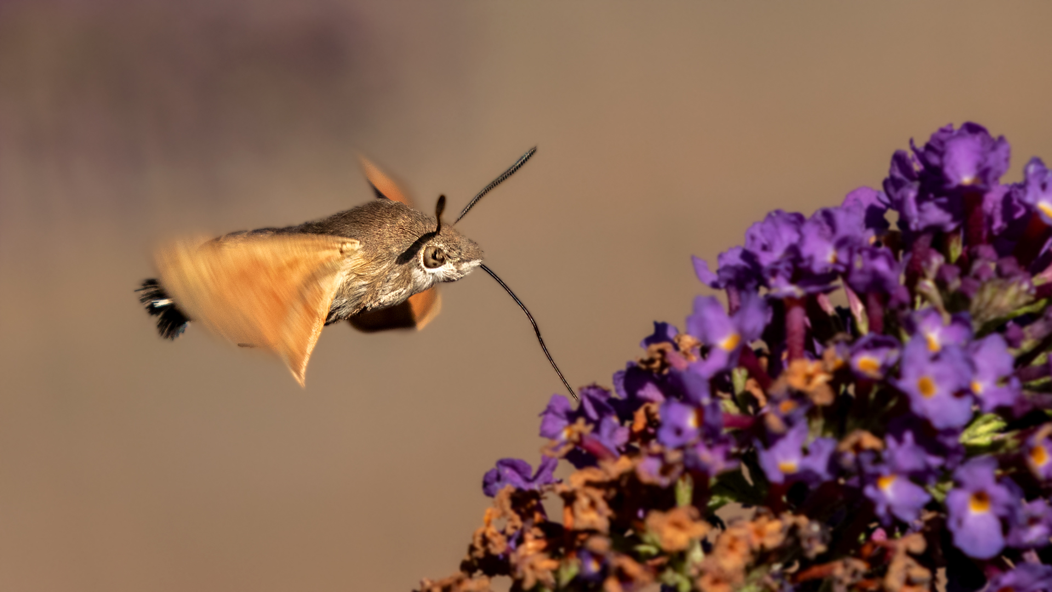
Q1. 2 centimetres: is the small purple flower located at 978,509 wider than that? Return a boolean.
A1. False

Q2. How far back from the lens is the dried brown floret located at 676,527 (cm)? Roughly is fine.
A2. 14

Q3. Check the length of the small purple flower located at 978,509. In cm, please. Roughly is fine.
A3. 1

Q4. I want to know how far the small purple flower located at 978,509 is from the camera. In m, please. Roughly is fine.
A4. 0.13

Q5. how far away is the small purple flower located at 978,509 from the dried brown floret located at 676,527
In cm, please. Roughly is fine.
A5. 3

